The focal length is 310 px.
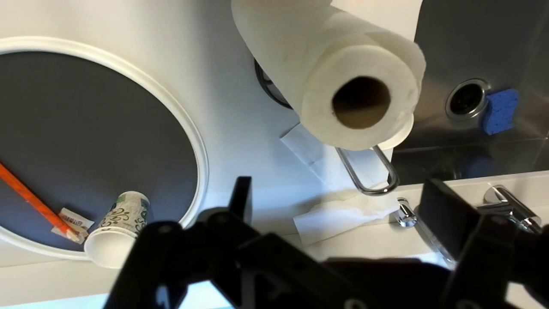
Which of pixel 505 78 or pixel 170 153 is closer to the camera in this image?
pixel 170 153

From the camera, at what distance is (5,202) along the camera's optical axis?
1.904 feet

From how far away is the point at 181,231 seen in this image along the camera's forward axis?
0.108 meters

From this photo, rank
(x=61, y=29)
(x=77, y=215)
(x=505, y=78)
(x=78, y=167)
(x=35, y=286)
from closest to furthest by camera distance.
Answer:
(x=61, y=29), (x=78, y=167), (x=77, y=215), (x=35, y=286), (x=505, y=78)

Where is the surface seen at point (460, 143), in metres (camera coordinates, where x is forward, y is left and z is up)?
(0.927, -0.539, 0.036)

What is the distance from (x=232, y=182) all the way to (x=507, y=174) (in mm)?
790

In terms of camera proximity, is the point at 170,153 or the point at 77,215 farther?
the point at 77,215

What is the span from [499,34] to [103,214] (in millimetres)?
977

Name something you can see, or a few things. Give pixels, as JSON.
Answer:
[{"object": "silver holder", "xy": [377, 192]}, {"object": "paper towel roll", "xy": [328, 65]}]

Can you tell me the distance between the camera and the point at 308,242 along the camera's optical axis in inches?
29.41

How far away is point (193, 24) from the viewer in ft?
1.567

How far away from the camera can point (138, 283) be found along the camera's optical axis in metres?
0.083

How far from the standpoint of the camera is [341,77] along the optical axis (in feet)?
0.674

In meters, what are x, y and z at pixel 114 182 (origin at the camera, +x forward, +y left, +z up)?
(0.586, 0.302, -0.050)

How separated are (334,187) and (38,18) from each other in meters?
0.591

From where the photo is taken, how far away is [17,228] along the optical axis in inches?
24.15

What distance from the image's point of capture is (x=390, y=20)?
51.3 cm

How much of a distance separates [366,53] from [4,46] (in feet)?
1.695
